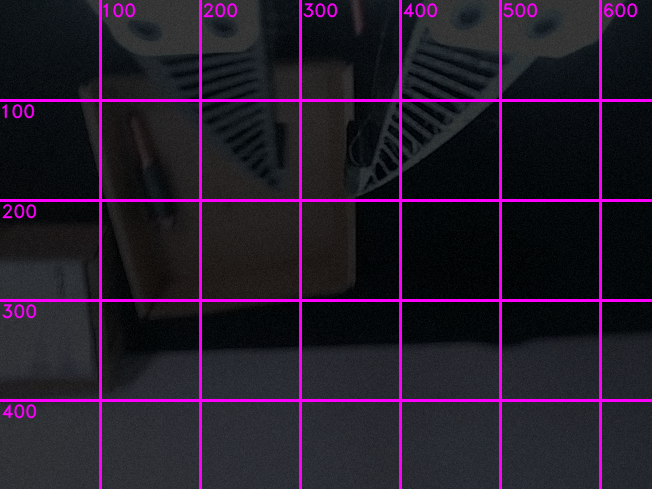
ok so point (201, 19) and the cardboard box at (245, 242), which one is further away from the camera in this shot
cardboard box at (245, 242)
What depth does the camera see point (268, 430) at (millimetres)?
336
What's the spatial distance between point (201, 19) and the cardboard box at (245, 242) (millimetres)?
286
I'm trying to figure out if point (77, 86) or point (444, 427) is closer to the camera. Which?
point (77, 86)
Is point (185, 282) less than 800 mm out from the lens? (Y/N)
Y
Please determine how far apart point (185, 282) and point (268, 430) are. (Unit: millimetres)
126
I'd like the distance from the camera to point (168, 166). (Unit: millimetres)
315
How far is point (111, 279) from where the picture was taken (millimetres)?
322
